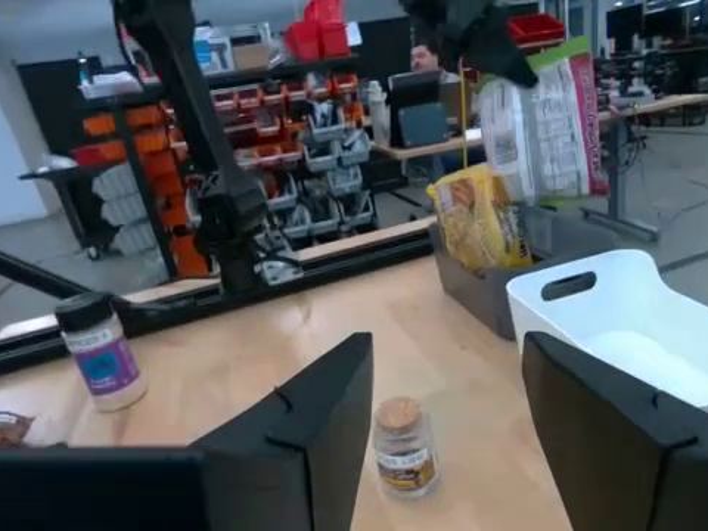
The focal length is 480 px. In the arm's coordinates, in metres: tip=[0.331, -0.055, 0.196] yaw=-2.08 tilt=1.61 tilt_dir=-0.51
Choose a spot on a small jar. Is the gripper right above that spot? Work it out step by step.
Small jar: pixel (404, 440)
Spot straight below the gripper: below the image
Error right in the image ≈ -0.034 m
Error up in the image ≈ 0.154 m
Image right, in the arm's axes = (cos(yaw), sin(yaw)) = (cos(-2.08), sin(-2.08)) = (-0.487, -0.873)
Image up, in the arm's axes = (-sin(yaw), cos(yaw)) = (0.873, -0.487)
Move = error right * image right + error up * image up = -0.034 * (-0.487, -0.873) + 0.154 * (0.873, -0.487) = (0.151, -0.045) m
Goal = tip + move = (0.331, -0.055) + (0.151, -0.045) = (0.482, -0.100) m
Length of the move = sqrt(0.151^2 + (-0.045)^2) = 0.158 m
Lined up (within 0.02 m)? 0.158 >= 0.02, so no
